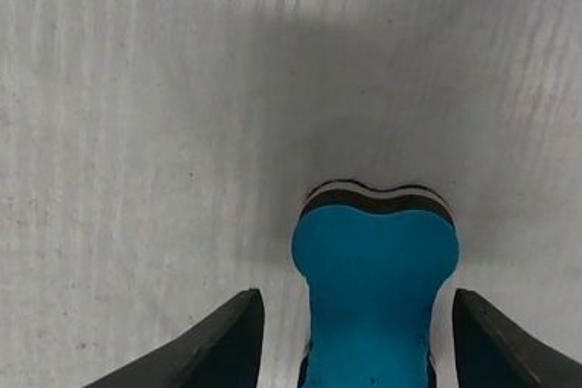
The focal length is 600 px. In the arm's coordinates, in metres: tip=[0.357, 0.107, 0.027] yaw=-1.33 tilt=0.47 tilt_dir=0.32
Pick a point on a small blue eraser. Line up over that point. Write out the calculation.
Small blue eraser: pixel (370, 321)
Going straight down, the gripper lands at: (354, 308)
Error right in the picture ≈ 0.004 m
Error up in the picture ≈ -0.003 m
Picture right, in the arm's axes = (cos(yaw), sin(yaw)) = (cos(-1.33), sin(-1.33)) = (0.238, -0.971)
Picture up, in the arm's axes = (-sin(yaw), cos(yaw)) = (0.971, 0.238)
Move = error right * picture right + error up * picture up = 0.004 * (0.238, -0.971) + (-0.003) * (0.971, 0.238) = (-0.002, -0.005) m
Target = tip + move = (0.357, 0.107) + (-0.002, -0.005) = (0.355, 0.102) m
Distance to move = sqrt((-0.002)^2 + (-0.005)^2) = 0.005 m
Lined up to begin with (within 0.02 m)? 0.005 < 0.02, so yes
